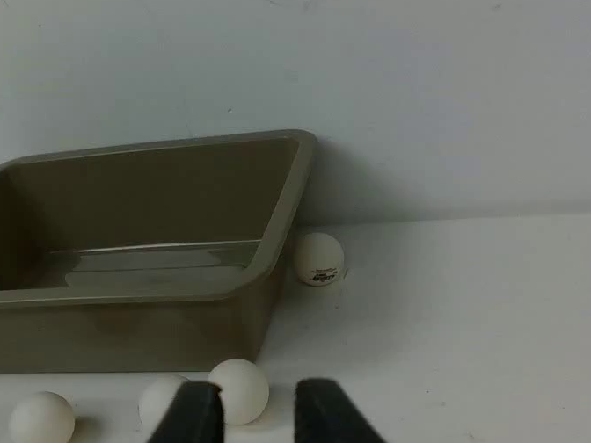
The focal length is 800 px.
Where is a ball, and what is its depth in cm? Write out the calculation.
Pixel: (43, 419)
Edges: (14, 409), (70, 437)
Size in the image = √((70 − 14)² + (437 − 409)²) = 63 px
True size ≈ 3.6 cm
Distance = focal length × true size ÷ size in the image = 800 × 3.6 ÷ 63 = 45.7 cm
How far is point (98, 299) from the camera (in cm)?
45.5
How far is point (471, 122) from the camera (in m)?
0.618
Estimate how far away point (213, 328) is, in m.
0.479
